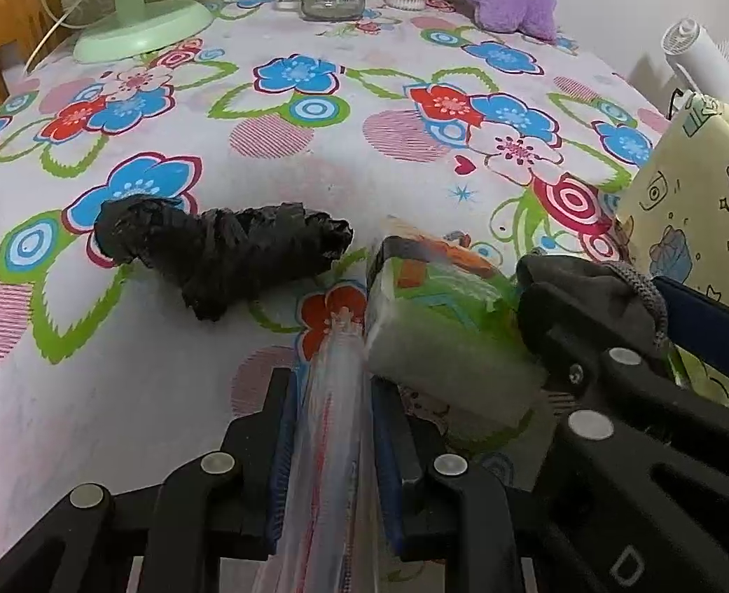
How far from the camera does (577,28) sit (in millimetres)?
580

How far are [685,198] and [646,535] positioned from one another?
0.598 feet

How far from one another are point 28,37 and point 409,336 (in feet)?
2.14

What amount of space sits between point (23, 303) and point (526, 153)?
0.31 metres

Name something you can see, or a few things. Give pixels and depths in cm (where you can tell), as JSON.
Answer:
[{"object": "green-printed soft pack", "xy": [436, 328], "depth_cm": 10.7}, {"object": "clear plastic bag", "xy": [331, 454]}, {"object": "floral tablecloth", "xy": [156, 377], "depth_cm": 15.3}]

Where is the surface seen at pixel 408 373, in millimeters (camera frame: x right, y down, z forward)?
(12, 20, 111)

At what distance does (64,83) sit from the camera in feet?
1.02

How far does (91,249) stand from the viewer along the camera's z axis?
0.618 feet

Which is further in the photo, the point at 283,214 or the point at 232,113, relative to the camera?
the point at 232,113

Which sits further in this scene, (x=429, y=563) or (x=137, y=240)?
(x=137, y=240)

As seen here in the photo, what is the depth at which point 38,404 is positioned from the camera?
0.14 metres

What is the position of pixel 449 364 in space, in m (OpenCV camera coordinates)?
(0.022, 0.017, 0.109)

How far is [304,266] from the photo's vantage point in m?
0.17

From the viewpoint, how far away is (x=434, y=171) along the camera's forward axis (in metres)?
0.24

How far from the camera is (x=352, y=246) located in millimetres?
201

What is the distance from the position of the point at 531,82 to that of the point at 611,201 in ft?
0.56

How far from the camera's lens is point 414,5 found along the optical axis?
0.46 m

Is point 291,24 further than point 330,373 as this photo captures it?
Yes
